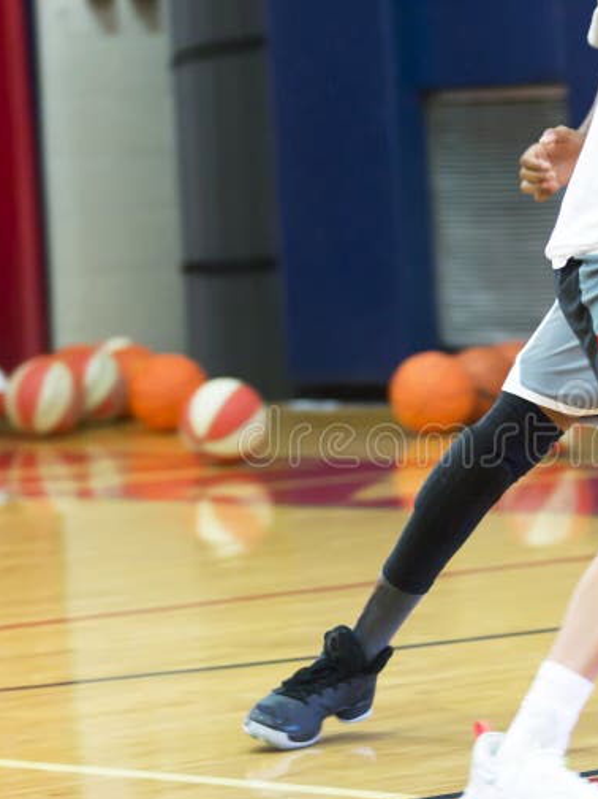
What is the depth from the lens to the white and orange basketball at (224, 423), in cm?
1452.3
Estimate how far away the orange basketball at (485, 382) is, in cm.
1554.7
